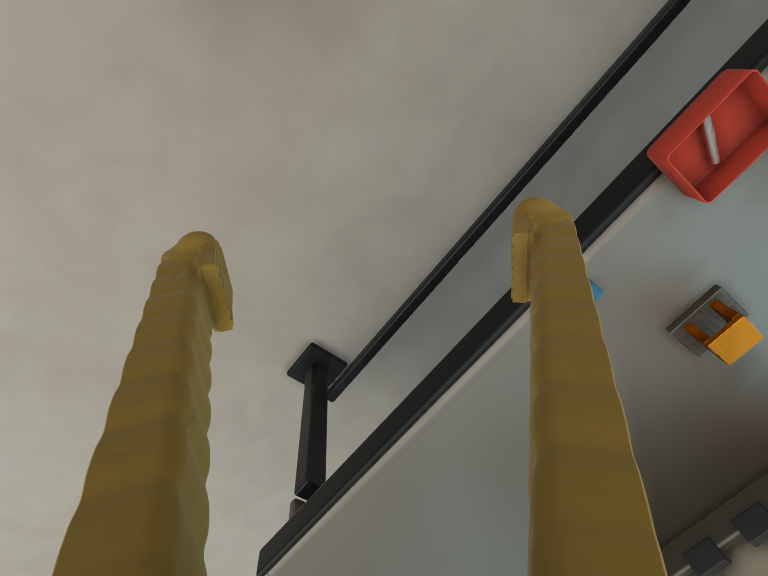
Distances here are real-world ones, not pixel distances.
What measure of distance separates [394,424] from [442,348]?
948 millimetres

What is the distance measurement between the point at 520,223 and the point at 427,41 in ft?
4.60

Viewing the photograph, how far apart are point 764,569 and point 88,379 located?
7.083ft

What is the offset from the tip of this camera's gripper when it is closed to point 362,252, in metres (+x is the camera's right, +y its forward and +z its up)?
(-0.071, 1.438, 0.111)

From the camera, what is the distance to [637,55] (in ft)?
4.08

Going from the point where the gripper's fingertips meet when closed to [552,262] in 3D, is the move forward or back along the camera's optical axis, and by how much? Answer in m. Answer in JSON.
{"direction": "back", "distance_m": 0.072}

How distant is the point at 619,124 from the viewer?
1560 mm

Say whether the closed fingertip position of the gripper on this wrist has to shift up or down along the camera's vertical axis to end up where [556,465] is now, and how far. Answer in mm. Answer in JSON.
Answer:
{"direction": "down", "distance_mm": 49}

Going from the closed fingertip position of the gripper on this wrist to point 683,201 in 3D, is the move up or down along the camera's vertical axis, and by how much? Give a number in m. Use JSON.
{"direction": "up", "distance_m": 0.129}

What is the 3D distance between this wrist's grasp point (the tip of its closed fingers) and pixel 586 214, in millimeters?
713

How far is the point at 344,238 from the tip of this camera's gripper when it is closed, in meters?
1.42

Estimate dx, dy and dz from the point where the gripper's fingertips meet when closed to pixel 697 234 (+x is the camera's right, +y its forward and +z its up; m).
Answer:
(0.561, 0.576, 0.076)

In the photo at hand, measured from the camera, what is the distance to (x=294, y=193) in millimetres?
1556

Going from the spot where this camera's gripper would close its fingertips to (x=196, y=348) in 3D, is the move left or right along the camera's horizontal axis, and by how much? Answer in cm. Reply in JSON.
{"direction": "left", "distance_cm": 5.2}

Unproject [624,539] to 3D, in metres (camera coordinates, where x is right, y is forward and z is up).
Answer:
(0.035, 0.067, -0.037)

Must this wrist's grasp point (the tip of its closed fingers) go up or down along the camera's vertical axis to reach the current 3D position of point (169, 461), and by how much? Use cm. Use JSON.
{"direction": "down", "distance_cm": 5.3}

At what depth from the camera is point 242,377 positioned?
1.85 m

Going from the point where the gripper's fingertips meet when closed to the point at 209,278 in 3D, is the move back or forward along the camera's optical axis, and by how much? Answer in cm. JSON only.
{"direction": "back", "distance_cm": 4.0}

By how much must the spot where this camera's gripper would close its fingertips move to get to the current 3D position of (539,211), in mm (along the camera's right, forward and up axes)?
(78, -26, 16)

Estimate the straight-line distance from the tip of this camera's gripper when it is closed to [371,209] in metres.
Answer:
1.40
